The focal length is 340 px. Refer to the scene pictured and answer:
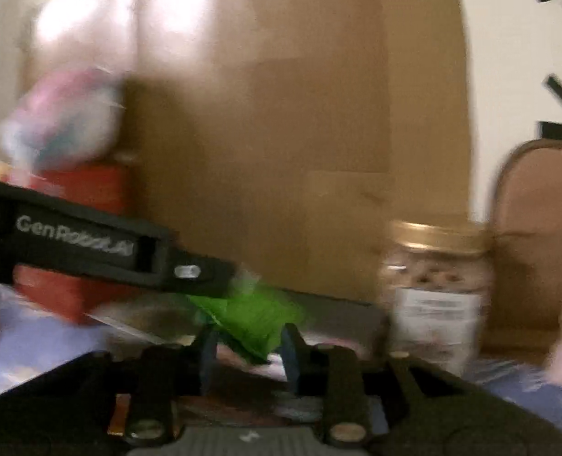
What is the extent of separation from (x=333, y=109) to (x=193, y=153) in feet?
0.59

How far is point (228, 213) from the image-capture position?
0.41 meters

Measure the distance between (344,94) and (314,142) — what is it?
0.06m

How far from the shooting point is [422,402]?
0.06 m

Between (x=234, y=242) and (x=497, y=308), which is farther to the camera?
(x=234, y=242)

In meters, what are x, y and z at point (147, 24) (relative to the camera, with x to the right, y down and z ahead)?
(-0.174, -0.284, 0.380)

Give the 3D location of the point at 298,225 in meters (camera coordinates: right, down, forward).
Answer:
(0.019, -0.003, 0.378)

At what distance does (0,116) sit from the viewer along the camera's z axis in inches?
21.77

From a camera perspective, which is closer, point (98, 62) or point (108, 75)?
point (108, 75)

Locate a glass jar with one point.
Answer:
(434, 287)

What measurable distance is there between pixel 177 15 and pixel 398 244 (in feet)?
1.24

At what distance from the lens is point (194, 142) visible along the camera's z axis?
1.307 ft

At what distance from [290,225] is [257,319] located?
23.1 centimetres

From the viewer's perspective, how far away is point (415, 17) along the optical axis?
275 millimetres

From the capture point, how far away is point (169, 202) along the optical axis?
43.2 cm

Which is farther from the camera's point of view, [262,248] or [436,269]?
[262,248]

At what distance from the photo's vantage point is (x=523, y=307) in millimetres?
282

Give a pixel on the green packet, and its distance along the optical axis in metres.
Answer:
[252, 319], 0.156 metres

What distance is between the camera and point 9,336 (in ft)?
0.99
